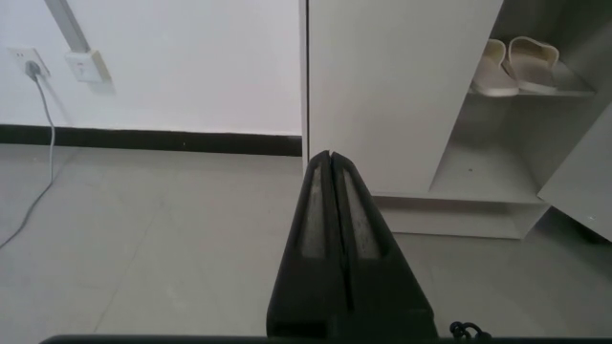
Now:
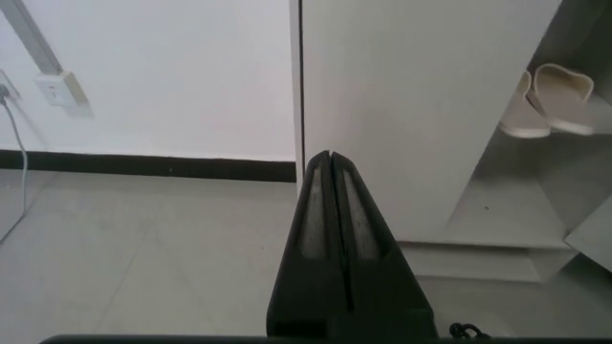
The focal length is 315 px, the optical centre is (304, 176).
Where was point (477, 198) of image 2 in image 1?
[463, 162]
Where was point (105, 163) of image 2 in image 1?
[124, 138]
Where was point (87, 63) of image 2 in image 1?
[113, 42]
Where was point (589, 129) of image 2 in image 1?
[554, 89]
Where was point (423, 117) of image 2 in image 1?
[409, 75]
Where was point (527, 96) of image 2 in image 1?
[502, 64]
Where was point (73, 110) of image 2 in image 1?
[97, 86]
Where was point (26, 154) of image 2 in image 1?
[54, 129]
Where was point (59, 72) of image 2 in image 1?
[87, 50]
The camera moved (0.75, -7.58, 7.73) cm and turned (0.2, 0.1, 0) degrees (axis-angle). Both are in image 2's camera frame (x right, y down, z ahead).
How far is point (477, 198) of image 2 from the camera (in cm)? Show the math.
Same point in image 1: (463, 162)
Lens distortion: small
With the camera's turn undone = (463, 162) rotated by (-0.2, -0.1, 0) degrees = (462, 163)
Shift in y = 163 - 198 = -35 px
Pixels from centre = 163 - 176 = -13 px
Depth = (focal length · move down - pixels from centre · move ahead) / shift = (315 · (-7.58) - (-13) · 7.73) / (-35) = (-2387.7 - (-100.49)) / (-35) = -2287.21 / (-35) = 65.3 cm
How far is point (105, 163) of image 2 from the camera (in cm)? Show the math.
Same point in image 1: (124, 138)
Lens distortion: small
With the camera's turn undone = (124, 138) rotated by (-0.2, -0.1, 0) degrees = (123, 139)
Shift in y = 139 - 163 = -24 px
Pixels from centre = 139 - 176 = -37 px
Depth = (focal length · move down - pixels from centre · move ahead) / shift = (315 · (-7.58) - (-37) · 7.73) / (-24) = (-2387.7 - (-286.01)) / (-24) = -2101.69 / (-24) = 87.6 cm
